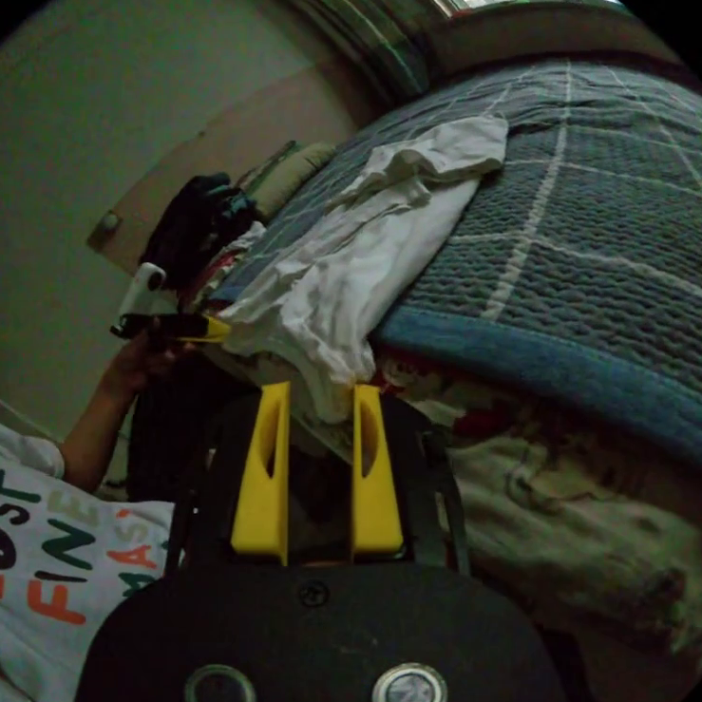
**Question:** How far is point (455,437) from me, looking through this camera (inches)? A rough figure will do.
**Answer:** 7 in or so.

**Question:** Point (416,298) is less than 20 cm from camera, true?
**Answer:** no

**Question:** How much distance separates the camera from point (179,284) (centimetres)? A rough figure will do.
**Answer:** The camera is 91 cm from point (179,284).

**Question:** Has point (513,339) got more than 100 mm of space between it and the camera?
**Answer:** yes

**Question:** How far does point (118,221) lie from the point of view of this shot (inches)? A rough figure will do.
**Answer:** Depth: 42 in.

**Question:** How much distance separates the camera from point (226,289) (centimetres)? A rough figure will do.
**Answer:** It's 74 cm away.

